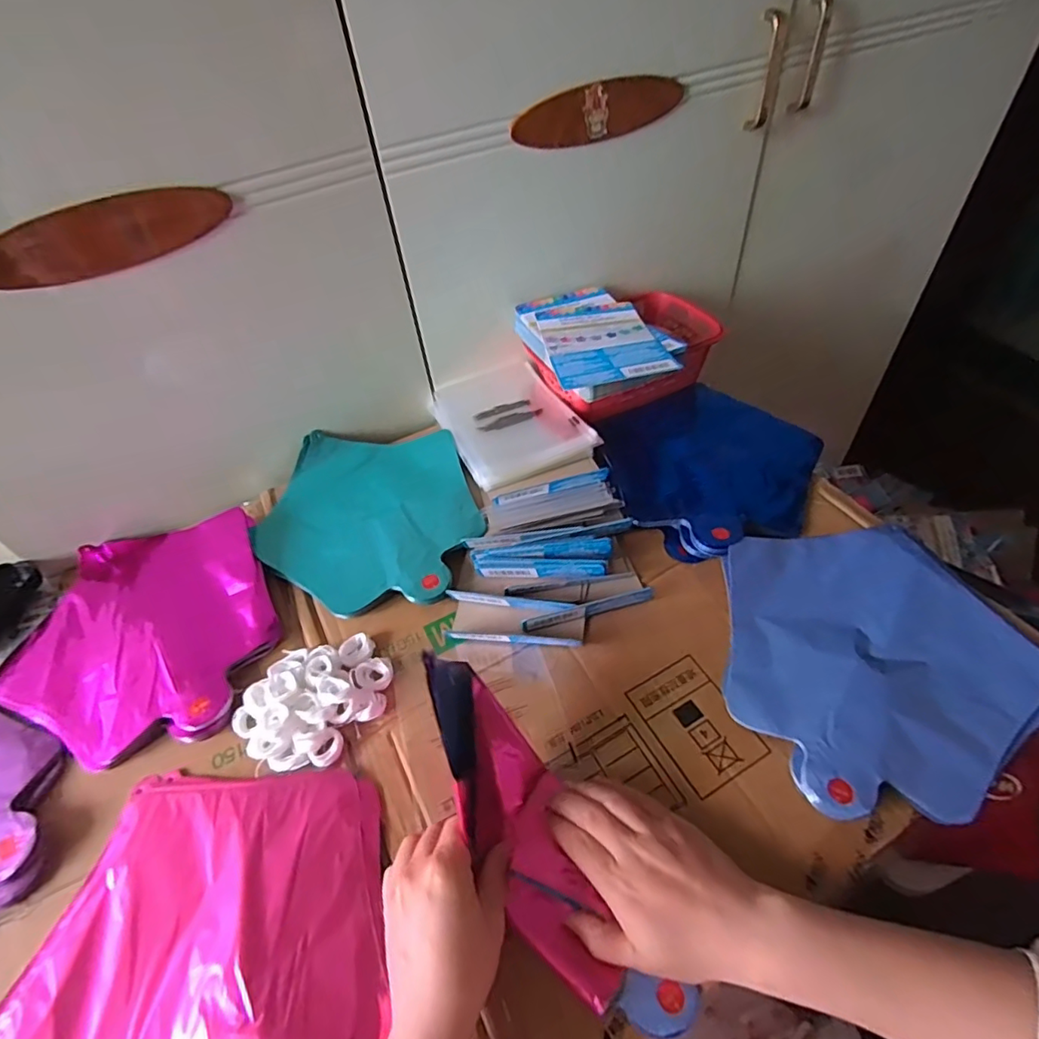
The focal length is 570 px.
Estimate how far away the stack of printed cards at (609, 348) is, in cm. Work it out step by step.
Opposite edges: (522, 343), (687, 343)
Real span ≈ 17.6 cm
Apparent span = 687 - 522 = 165 px
Distance = focal length · real span / apparent span = 570 · 17.6 / 165 = 60.8 cm
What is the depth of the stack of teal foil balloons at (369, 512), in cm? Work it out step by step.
Opposite edges: (250, 530), (486, 530)
Real span ≈ 23.9 cm
Apparent span = 486 - 250 = 236 px
Distance = focal length · real span / apparent span = 570 · 23.9 / 236 = 57.7 cm
